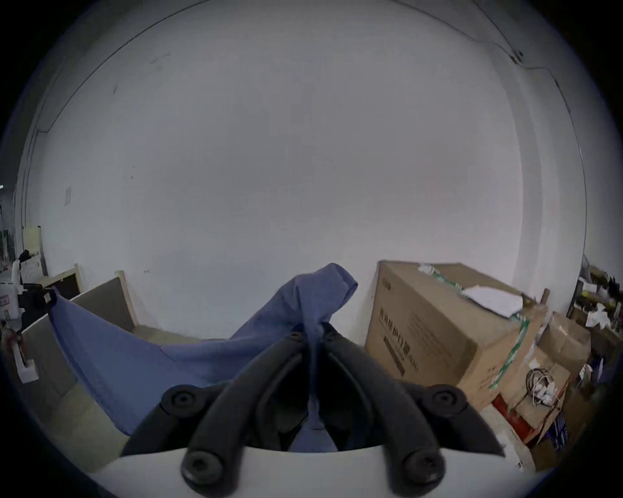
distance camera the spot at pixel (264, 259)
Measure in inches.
Approximately 31.7 inches.
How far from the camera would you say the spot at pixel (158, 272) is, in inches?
Approximately 31.1 inches.
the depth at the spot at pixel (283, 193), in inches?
Approximately 29.5 inches.
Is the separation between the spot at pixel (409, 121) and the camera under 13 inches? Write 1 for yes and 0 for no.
0
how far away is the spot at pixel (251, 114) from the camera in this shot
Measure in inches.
Approximately 25.8 inches.
